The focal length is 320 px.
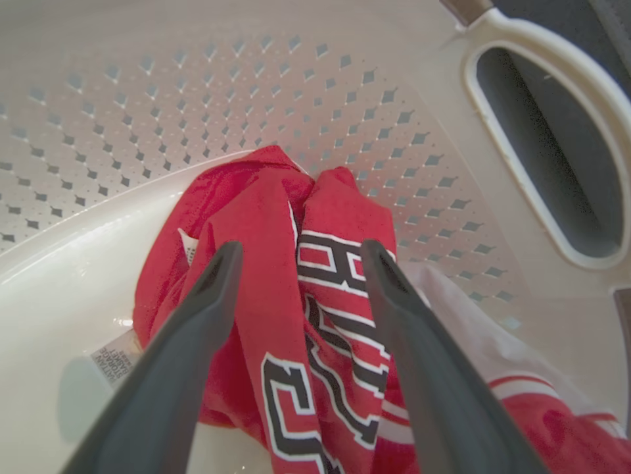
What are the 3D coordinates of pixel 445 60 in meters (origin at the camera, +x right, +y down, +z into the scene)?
(0.051, -0.069, 0.122)

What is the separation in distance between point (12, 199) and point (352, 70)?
165 mm

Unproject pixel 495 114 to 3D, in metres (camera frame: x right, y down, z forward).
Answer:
(0.070, -0.048, 0.123)

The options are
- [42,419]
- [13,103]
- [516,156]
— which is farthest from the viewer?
[42,419]

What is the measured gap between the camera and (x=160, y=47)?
0.376 ft

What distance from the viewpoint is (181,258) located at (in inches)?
7.42

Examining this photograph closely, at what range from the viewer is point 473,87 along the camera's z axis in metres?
0.123

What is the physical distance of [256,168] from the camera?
0.657ft

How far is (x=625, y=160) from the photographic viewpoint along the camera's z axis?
0.099 meters

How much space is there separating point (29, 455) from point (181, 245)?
0.137 meters

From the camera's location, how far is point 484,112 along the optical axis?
4.93 inches

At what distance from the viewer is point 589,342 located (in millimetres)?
126

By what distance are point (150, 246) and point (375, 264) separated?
6.51 inches

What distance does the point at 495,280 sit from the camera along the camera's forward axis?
0.504 ft

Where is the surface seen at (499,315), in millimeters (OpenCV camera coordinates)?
(89, 38, 155)

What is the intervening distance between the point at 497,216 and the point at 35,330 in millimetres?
248

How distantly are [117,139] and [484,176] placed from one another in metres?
0.168

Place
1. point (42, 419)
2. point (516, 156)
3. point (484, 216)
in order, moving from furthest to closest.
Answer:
point (42, 419) > point (484, 216) > point (516, 156)

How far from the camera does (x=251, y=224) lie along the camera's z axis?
0.146 m

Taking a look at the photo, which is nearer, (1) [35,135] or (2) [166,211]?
(1) [35,135]

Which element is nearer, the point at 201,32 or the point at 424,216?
the point at 201,32

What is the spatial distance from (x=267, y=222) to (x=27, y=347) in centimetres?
15.7

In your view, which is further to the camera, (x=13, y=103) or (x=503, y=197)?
(x=503, y=197)
